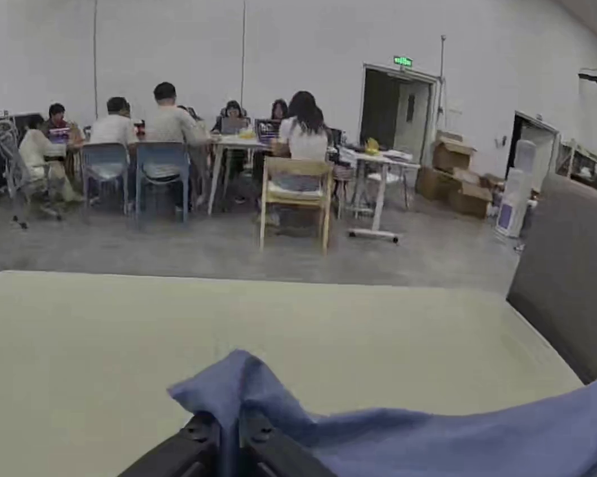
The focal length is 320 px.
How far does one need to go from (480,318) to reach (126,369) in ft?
3.464

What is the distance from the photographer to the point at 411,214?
424.7 centimetres

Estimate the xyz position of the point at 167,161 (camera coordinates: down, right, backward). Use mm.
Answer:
(-658, -1055, -2455)

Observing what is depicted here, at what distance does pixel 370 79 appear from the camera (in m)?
5.696

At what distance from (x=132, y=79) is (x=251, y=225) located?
3789mm

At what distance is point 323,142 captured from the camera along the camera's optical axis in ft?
8.033

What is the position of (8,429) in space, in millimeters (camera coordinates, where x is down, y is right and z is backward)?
(348, -518, -341)

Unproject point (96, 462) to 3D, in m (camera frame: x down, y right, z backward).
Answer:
(0.366, -0.315, -0.358)

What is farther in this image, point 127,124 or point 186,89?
point 186,89

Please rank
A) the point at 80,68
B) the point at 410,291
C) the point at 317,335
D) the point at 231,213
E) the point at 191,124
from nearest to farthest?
the point at 317,335
the point at 410,291
the point at 191,124
the point at 231,213
the point at 80,68

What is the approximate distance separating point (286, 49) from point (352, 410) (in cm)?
554.6

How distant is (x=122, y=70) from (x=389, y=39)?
15.274ft

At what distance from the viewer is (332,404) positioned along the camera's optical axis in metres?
0.584

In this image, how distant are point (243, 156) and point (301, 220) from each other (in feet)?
4.388

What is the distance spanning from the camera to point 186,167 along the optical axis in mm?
2528

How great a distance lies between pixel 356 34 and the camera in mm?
4940

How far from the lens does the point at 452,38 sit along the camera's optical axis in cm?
515.8

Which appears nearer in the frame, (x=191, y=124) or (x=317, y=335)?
(x=317, y=335)

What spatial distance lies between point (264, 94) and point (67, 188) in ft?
11.362

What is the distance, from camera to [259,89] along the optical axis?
5.036 m

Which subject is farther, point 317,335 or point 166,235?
point 166,235

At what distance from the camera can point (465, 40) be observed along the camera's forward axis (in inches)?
204.54

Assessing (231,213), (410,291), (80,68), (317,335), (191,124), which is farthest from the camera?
(80,68)
